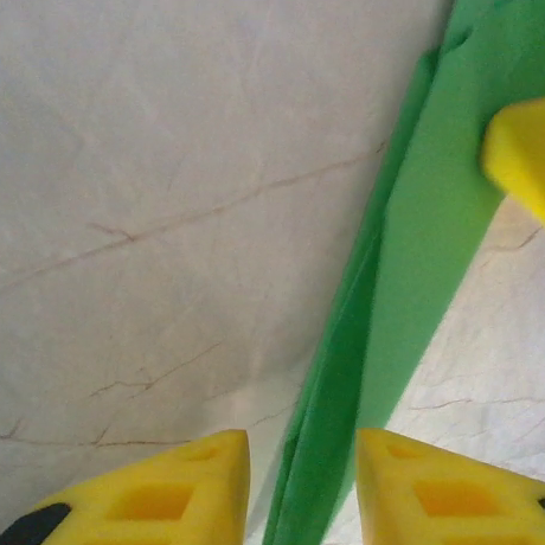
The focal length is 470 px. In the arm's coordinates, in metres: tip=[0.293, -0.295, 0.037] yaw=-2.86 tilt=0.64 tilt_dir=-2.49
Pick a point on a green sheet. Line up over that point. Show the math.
Green sheet: at (513, 47)
Spot straight below the gripper: (256, 415)
Gap right in the picture ≈ 0.073 m
Gap up in the picture ≈ 0.085 m
Picture right, in the arm's axes = (cos(yaw), sin(yaw)) = (cos(-2.86), sin(-2.86)) = (-0.961, -0.278)
Picture up, in the arm's axes = (-sin(yaw), cos(yaw)) = (0.278, -0.961)
Move = gap right * picture right + gap up * picture up = 0.073 * (-0.961, -0.278) + 0.085 * (0.278, -0.961) = (-0.047, -0.102) m
New position = tip + move = (0.293, -0.295) + (-0.047, -0.102) = (0.246, -0.397) m
Distance to move = sqrt((-0.047)^2 + (-0.102)^2) = 0.112 m
Lined up before moving (within 0.02 m)? 0.112 >= 0.02, so no
